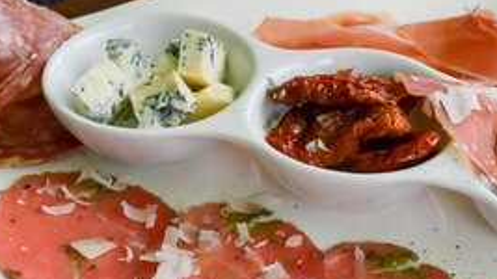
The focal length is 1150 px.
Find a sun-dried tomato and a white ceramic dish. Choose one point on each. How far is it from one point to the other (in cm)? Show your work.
Sun-dried tomato: at (337, 90), depth: about 44.3 cm
White ceramic dish: at (367, 186), depth: about 42.1 cm
Difference in the image plane: about 3.9 cm
Depth difference = 44.3 - 42.1 = 2.2 cm
Total distance = sqrt(difference in the image plane^2 + depth difference^2) = sqrt(3.9^2 + 2.2^2) = 4.5 cm
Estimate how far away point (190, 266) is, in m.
0.415
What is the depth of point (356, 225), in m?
0.442
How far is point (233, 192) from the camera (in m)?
0.453
